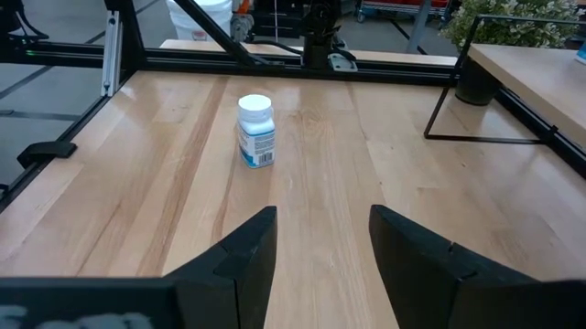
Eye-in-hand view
Q: Find the true width of the vial @ (255, 111).
a) 23 millimetres b) 7 millimetres c) 43 millimetres d) 12 millimetres
A: c)
Q: Let me know the length of the vial @ (255, 111).
a) 60 millimetres b) 93 millimetres
A: b)
Q: camera to the vial @ (255, 111) distance pls
a) 349 millimetres b) 215 millimetres
A: a)
